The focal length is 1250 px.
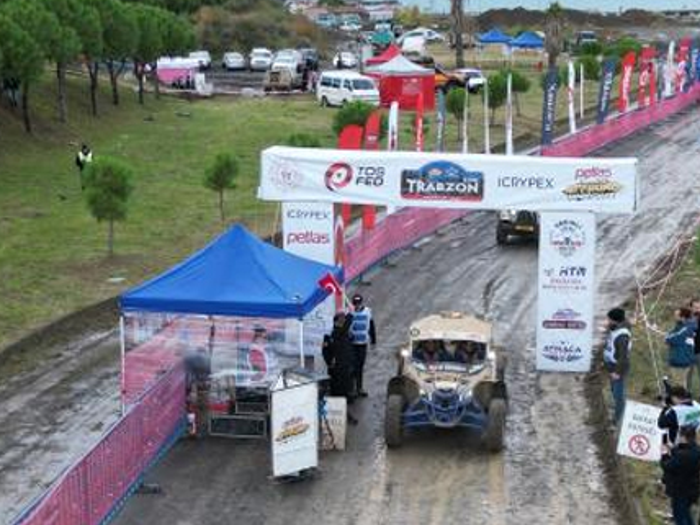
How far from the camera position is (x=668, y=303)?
27386mm

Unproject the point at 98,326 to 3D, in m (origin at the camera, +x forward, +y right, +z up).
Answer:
(26.27, -5.21, -1.33)

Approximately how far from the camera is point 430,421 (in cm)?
1871

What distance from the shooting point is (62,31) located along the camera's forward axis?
4913 centimetres

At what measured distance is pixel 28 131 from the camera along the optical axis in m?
49.8

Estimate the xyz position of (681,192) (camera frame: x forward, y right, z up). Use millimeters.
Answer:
(42805, 11419, 2422)

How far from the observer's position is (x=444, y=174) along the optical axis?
22305 mm

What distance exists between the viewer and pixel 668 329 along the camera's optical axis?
82.0ft

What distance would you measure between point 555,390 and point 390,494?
571 centimetres

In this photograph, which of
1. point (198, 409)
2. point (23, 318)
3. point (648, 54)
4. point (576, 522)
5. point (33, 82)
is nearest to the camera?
point (576, 522)

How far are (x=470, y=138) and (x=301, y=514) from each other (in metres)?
39.5

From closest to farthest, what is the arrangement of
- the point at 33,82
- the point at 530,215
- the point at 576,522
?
the point at 576,522
the point at 530,215
the point at 33,82

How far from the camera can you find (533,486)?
1734cm

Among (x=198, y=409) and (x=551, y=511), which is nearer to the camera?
(x=551, y=511)

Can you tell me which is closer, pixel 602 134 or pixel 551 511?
pixel 551 511

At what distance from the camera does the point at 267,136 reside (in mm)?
53503

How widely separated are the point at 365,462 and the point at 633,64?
51.0 metres

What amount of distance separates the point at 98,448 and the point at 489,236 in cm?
2116

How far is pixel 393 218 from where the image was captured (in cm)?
3345

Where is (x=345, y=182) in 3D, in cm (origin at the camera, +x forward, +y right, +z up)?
(2287, -6, 146)

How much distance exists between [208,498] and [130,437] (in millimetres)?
1337

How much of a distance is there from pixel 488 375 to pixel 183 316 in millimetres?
4802
